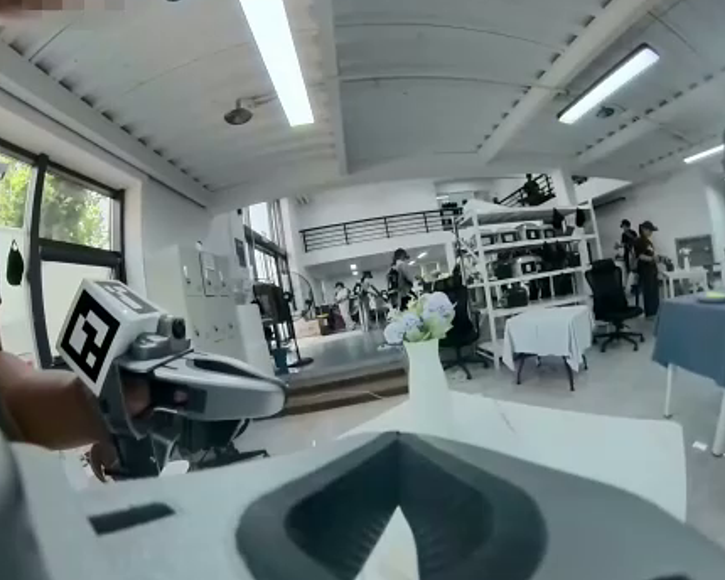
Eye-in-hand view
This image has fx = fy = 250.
which nearer pixel (542, 371) or the vase @ (425, 368) - The vase @ (425, 368).
pixel (537, 245)-pixel (306, 88) closer to camera - Pixel (306, 88).
farther of pixel (542, 429) and pixel (302, 365) - Pixel (302, 365).
camera distance pixel (616, 186) minus pixel (223, 349) - 0.74 m.
